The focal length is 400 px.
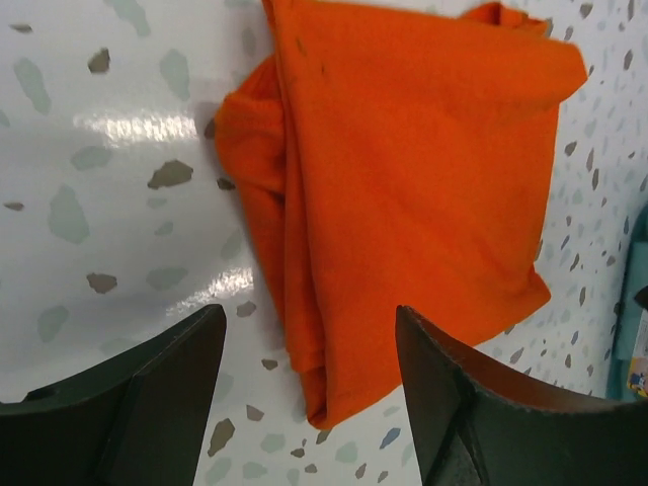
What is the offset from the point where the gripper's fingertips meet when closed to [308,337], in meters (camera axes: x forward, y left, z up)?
(0.043, 0.003, -0.020)

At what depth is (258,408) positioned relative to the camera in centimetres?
21.3

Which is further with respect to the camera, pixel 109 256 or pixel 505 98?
pixel 505 98

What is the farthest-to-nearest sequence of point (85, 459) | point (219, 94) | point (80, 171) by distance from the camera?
1. point (219, 94)
2. point (80, 171)
3. point (85, 459)

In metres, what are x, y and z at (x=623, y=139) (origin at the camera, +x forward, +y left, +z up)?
(0.388, -0.291, 0.106)

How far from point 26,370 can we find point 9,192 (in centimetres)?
6.8

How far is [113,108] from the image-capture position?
151mm

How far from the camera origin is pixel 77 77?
0.143 m

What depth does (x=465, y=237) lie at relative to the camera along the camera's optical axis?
0.243 metres

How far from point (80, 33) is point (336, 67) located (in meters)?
0.099

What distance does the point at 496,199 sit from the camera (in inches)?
10.14

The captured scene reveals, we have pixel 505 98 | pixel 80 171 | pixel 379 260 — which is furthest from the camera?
pixel 505 98

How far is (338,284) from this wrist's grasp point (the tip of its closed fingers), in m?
0.040

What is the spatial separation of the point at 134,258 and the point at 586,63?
0.373 metres

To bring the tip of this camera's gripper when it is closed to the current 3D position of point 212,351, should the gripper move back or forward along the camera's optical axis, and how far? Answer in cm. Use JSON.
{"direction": "back", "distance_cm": 1.8}

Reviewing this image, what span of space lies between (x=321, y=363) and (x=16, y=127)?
15.9cm

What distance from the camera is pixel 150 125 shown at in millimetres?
159

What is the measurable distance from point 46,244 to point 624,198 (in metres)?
0.500

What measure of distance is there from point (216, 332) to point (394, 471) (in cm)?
22.1

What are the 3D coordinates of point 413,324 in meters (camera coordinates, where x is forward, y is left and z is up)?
(0.119, -0.025, -0.024)

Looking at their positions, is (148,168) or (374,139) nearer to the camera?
(148,168)

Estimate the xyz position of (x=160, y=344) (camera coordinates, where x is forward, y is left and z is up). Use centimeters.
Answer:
(10.0, 4.3, -2.5)

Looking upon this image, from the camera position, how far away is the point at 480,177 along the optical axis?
0.244 metres

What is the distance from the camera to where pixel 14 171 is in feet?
0.454

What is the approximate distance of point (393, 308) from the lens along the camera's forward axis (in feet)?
0.688

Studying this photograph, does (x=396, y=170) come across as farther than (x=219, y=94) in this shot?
Yes

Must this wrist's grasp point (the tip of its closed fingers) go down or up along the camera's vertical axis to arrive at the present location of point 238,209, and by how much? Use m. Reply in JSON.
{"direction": "up", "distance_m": 0.042}
